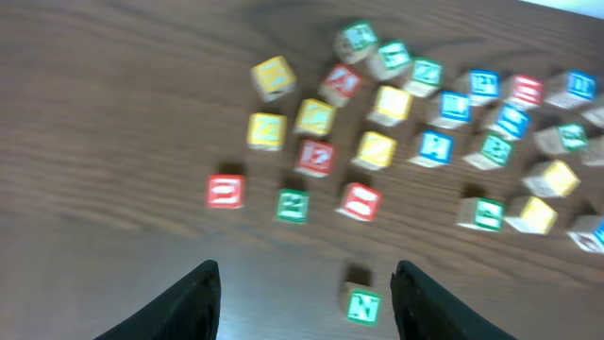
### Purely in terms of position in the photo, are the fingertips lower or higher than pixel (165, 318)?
higher

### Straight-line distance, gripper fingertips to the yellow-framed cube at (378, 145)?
0.238 m

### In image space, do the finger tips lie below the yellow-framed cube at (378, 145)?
yes

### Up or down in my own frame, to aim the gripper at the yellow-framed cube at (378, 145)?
down

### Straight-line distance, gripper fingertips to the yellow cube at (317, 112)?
0.233 m

